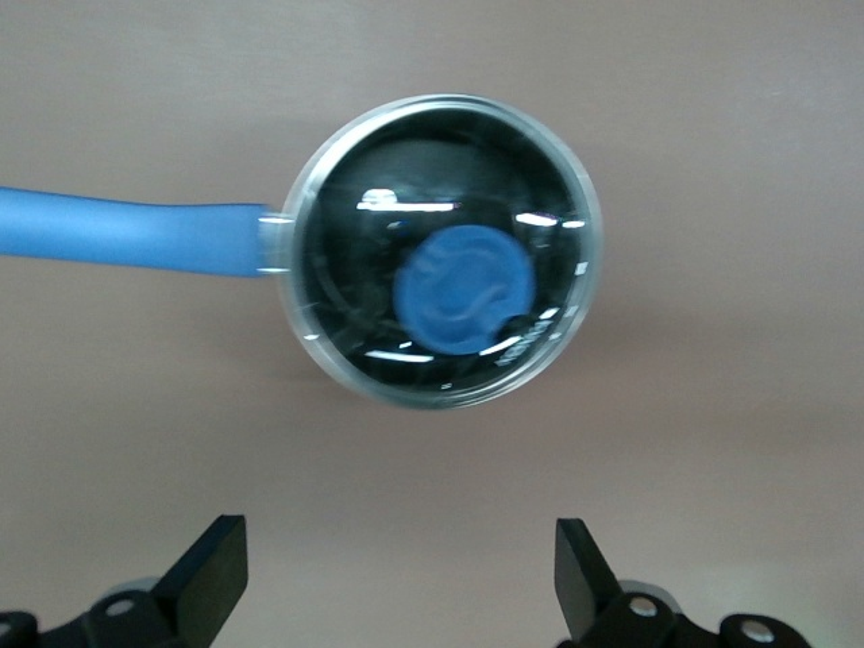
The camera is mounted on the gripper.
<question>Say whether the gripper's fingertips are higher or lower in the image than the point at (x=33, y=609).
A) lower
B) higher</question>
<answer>B)</answer>
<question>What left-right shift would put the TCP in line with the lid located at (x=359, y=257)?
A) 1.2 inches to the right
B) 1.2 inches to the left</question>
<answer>B)</answer>
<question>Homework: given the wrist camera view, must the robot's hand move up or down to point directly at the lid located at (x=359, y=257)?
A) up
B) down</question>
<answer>A)</answer>
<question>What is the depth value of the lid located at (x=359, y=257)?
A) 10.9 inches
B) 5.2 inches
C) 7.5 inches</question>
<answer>A)</answer>
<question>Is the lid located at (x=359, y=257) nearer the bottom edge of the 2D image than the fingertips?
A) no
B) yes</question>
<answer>A)</answer>
